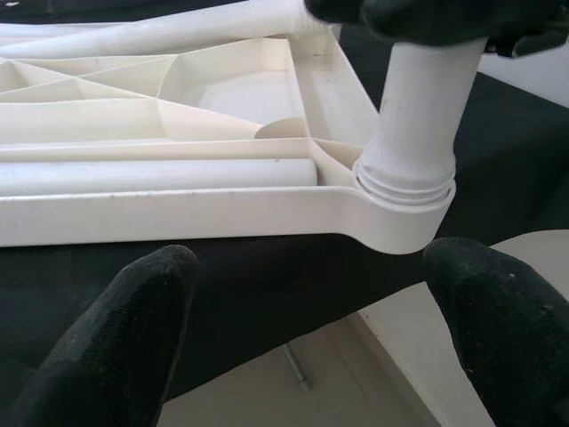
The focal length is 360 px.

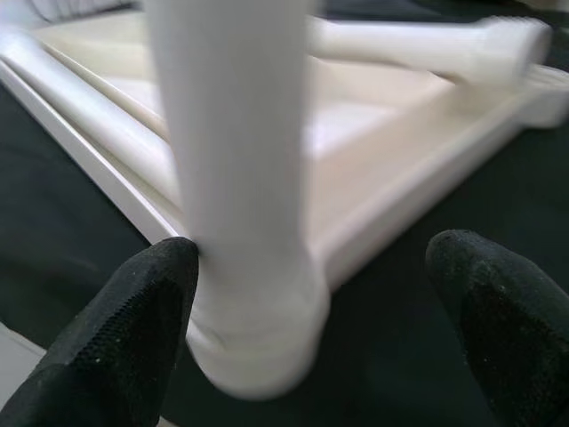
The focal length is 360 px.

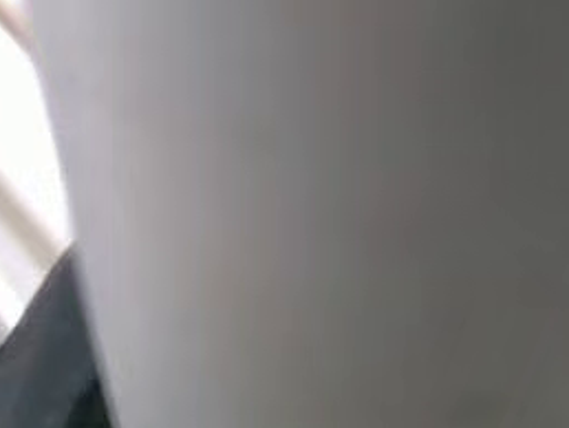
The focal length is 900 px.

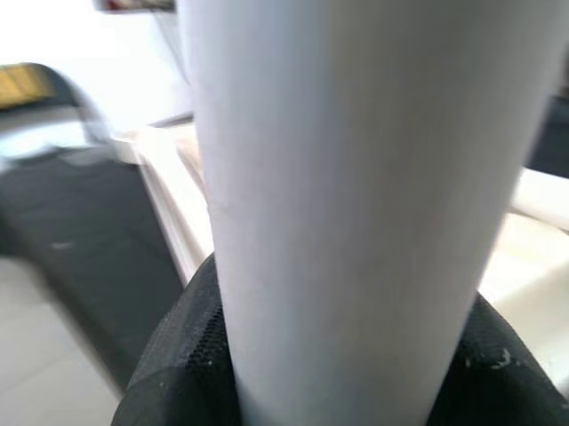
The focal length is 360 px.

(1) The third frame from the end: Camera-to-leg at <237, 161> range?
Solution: Close to 7.5 cm.
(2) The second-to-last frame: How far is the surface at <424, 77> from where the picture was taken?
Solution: About 4.8 cm.
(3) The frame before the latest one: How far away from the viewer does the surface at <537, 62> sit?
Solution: 4.8 cm, roughly.
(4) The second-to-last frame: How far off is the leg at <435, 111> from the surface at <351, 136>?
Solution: Best guess: 0.5 cm.
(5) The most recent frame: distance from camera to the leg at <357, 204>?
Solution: It's 4.6 cm away.
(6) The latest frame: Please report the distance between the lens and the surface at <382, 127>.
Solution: The depth is 4.2 cm.
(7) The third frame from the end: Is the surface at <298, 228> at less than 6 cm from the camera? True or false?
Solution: False
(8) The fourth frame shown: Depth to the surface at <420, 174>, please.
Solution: I'd say 4.4 cm.
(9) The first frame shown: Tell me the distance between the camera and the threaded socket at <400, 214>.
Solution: Somewhere near 20.6 cm.
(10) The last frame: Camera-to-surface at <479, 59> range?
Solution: 4.0 cm, roughly.
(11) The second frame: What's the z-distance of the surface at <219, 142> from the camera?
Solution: 7.2 cm from the camera.
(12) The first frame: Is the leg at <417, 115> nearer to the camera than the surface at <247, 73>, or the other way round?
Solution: It looks like the leg at <417, 115> is nearer.
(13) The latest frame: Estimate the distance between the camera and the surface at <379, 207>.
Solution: It's about 4.6 cm away.
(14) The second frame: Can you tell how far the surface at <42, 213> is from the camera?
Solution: Roughly 21.2 cm.
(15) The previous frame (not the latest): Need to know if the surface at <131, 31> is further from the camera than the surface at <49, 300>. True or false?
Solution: False
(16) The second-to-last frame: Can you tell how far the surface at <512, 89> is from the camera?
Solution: The surface at <512, 89> sits about 4.8 cm away.
